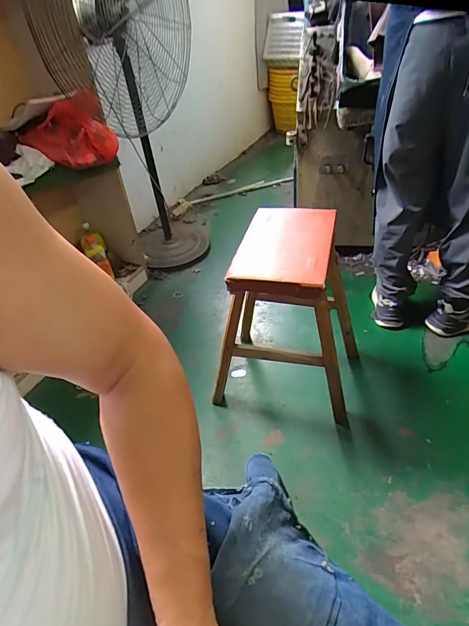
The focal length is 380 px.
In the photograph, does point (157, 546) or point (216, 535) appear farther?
point (216, 535)

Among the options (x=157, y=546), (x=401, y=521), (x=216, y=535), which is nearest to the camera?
(x=157, y=546)

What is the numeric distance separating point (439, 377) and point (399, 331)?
0.23 meters

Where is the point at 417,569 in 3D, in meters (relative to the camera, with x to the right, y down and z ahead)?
(0.395, 0.553, 0.820)

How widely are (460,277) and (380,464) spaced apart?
67.5 cm

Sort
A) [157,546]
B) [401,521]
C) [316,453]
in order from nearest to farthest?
[157,546] < [401,521] < [316,453]

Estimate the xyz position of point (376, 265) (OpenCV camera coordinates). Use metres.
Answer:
(0.499, -0.166, 1.334)

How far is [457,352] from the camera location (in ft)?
4.21

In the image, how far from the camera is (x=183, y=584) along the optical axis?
0.970ft

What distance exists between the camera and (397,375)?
1.25 metres

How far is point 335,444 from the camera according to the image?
3.465 ft

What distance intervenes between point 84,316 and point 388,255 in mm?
1195

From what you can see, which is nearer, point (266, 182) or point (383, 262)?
point (383, 262)

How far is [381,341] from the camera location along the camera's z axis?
1371 millimetres

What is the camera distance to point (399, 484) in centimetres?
96.2

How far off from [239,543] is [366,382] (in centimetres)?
96.8

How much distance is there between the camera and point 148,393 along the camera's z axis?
32.7 centimetres

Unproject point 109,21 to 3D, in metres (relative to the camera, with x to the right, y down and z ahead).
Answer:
(-0.422, -0.983, 1.281)

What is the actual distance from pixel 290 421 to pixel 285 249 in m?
0.51

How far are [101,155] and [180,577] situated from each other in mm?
1369

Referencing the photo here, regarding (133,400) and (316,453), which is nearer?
(133,400)

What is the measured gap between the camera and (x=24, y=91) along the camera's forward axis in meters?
1.29

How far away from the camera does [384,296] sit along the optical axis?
4.531ft
